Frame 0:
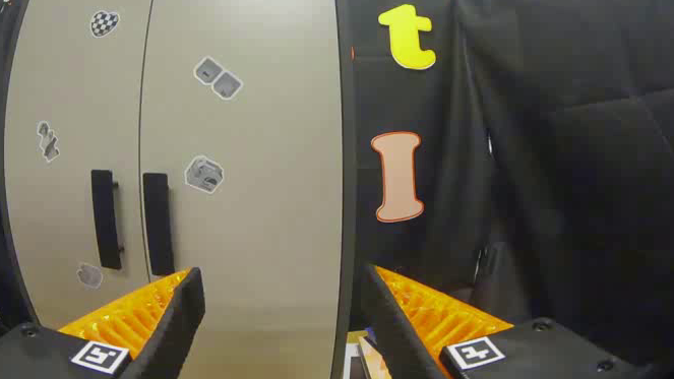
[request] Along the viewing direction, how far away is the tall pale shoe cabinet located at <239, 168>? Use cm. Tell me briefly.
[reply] 36.1 centimeters or so.
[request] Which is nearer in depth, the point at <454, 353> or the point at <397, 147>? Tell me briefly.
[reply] Should be the point at <454, 353>.
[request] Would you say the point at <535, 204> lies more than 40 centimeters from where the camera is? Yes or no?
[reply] Yes
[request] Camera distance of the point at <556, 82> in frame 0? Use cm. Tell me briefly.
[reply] I'd say 66.3 centimeters.
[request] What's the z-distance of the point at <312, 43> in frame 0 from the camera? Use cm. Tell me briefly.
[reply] Approximately 35.7 centimeters.
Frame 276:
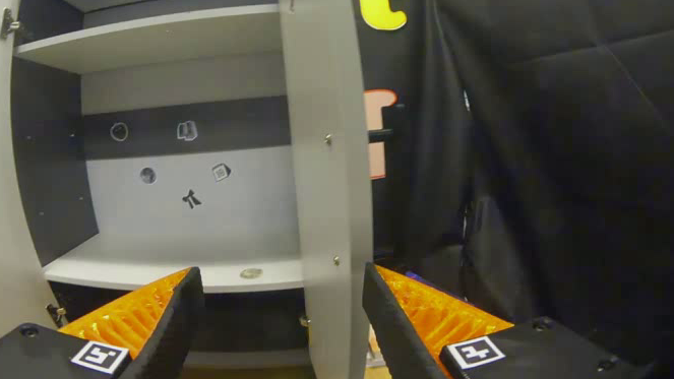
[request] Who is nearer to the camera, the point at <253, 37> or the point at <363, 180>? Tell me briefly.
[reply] Pretty sure it's the point at <363, 180>.
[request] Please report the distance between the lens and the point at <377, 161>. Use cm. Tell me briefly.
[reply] 103.5 centimeters or so.
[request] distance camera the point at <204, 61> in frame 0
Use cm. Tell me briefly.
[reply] It's roughly 33.7 centimeters from the lens.
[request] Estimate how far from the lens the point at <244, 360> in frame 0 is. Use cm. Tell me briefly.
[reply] The camera is 39.8 centimeters from the point at <244, 360> in frame 0.
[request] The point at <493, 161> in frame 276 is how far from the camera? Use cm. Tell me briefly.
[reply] The point at <493, 161> in frame 276 sits about 95.0 centimeters away.
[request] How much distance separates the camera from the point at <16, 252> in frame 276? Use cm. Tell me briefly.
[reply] Estimated at 31.8 centimeters.
